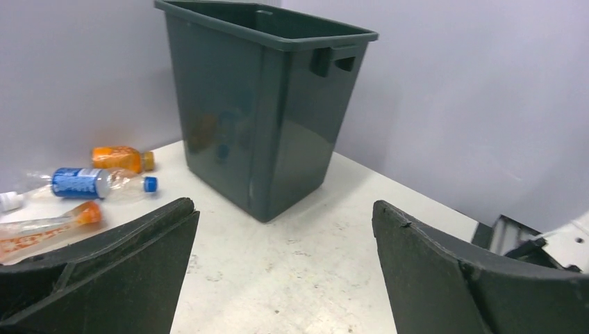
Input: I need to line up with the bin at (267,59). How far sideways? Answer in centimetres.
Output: Something like 3.2 cm to the left.
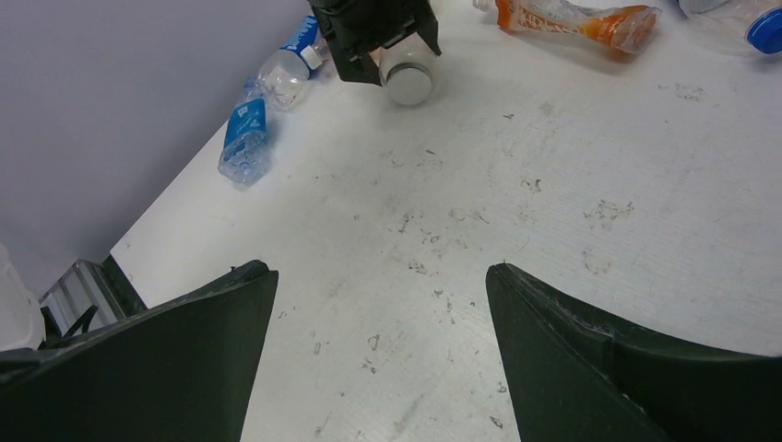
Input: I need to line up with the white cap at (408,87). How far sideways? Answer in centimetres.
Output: Something like 2.8 cm to the right.
